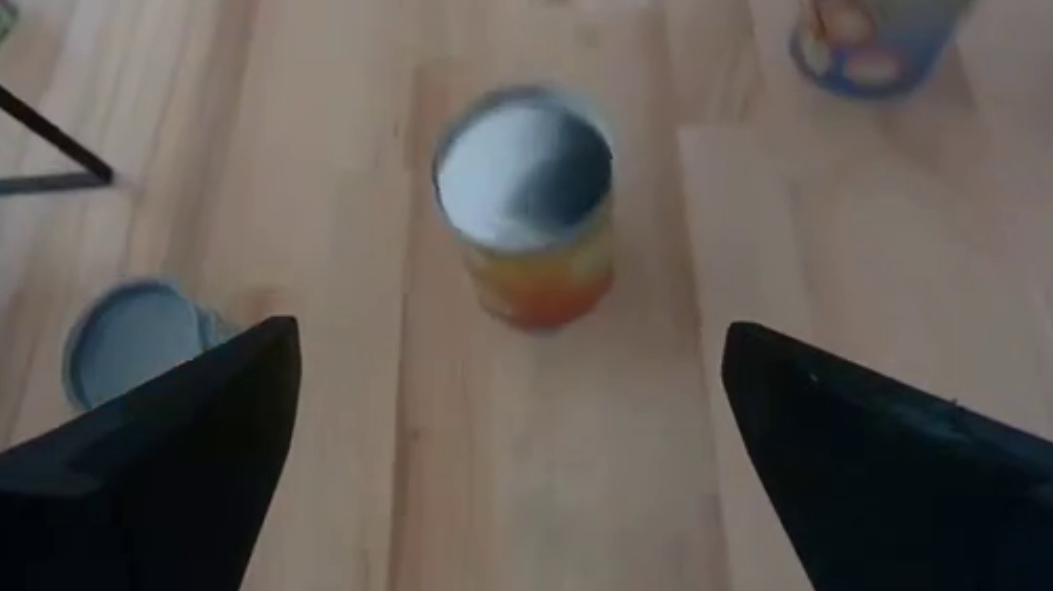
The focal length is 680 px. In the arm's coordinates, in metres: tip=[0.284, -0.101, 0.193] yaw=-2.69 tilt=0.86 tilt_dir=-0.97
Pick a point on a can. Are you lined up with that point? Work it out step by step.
Can: at (523, 208)
Where the gripper would land if it went straight down: (573, 513)
Gap right in the picture ≈ -0.008 m
Gap up in the picture ≈ 0.089 m
Picture right, in the arm's axes = (cos(yaw), sin(yaw)) = (cos(-2.69), sin(-2.69)) = (-0.900, -0.436)
Picture up, in the arm's axes = (-sin(yaw), cos(yaw)) = (0.436, -0.900)
Move = gap right · picture right + gap up · picture up = -0.008 · (-0.900, -0.436) + 0.089 · (0.436, -0.900) = (0.046, -0.077) m
Goal = tip + move = (0.284, -0.101) + (0.046, -0.077) = (0.330, -0.178) m
Length of the move = √(0.046² + (-0.077)²) = 0.090 m
Lined up (within 0.02 m)? 0.090 ≥ 0.02, so no
